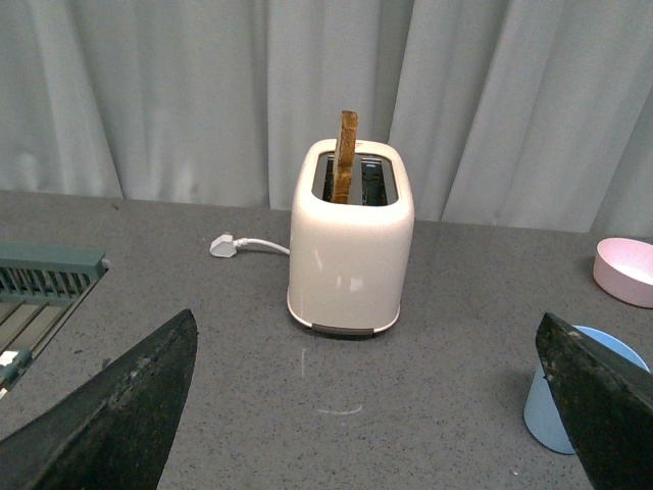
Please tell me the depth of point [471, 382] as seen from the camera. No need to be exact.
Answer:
Estimated at 44 cm.
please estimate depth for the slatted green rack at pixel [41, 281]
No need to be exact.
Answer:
59 cm.
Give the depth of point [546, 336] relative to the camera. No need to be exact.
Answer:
The depth is 10 cm.
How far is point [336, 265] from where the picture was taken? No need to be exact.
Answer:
Maybe 42 cm.
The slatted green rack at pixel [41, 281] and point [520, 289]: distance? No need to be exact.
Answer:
I'd say 70 cm.
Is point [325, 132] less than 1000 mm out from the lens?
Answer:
Yes.
